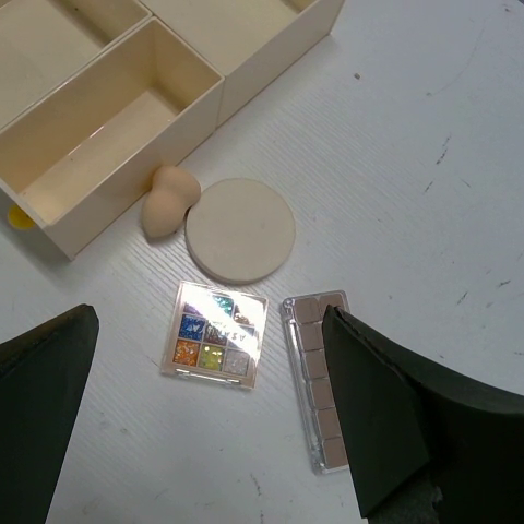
Moving sideways at a steady speed, the beige sponge at 175,191 would exit the picture quickest by heading which way, left or right? -> left
Going by the picture, should the beige sponge at 175,191 be shifted right or left to make it more off-centre? -> left
